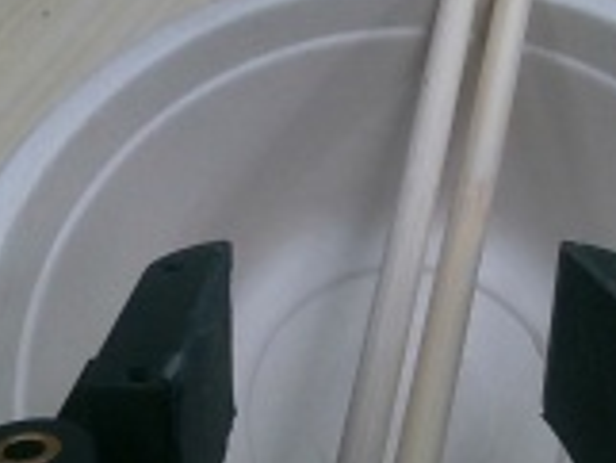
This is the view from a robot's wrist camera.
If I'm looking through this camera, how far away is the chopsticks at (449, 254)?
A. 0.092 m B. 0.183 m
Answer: A
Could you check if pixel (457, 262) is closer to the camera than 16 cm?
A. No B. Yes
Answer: B
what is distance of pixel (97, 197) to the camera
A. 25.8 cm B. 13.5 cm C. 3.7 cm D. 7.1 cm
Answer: B
